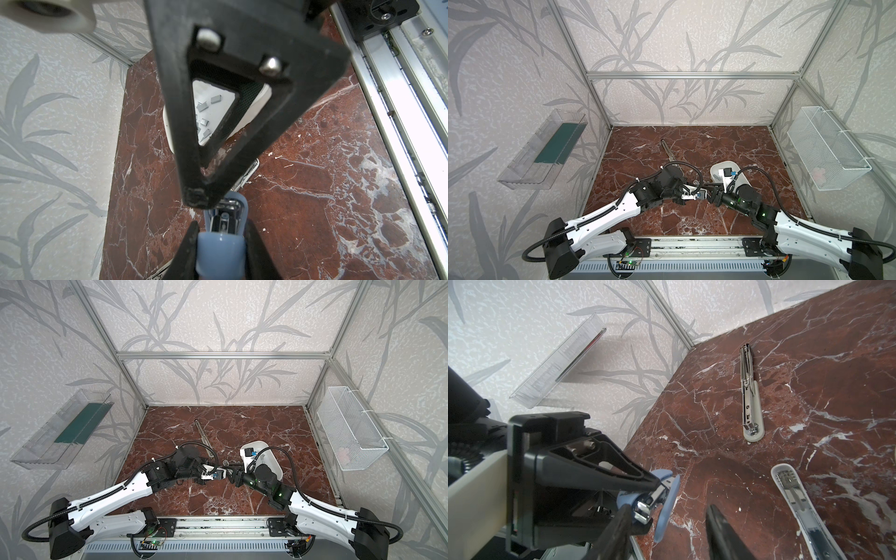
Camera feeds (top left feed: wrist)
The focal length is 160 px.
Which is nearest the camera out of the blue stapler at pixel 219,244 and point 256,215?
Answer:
blue stapler at pixel 219,244
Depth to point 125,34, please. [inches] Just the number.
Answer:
25.0
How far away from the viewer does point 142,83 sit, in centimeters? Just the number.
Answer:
59.7
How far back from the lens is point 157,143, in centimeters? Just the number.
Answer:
46.0
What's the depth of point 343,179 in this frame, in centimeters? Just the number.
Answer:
22.0
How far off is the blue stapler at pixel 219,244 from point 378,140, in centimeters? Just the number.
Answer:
25.4
